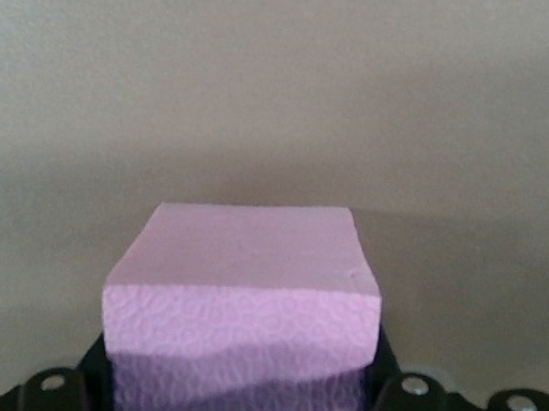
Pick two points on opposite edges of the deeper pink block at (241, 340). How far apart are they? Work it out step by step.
Physical size ~ 5.6 cm
Edge pixels: (106, 340), (375, 340)
Size in pixels = 375 - 106 = 269 px
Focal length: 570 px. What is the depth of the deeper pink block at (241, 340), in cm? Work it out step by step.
Distance from the camera = focal length * physical size / size in pixels = 570 * 5.6 / 269 = 11.9 cm
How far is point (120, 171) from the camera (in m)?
0.175
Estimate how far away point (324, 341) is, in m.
0.117
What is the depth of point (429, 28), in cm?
16.6
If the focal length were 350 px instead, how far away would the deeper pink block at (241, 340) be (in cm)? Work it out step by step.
Distance from the camera = focal length * physical size / size in pixels = 350 * 5.6 / 269 = 7.3 cm
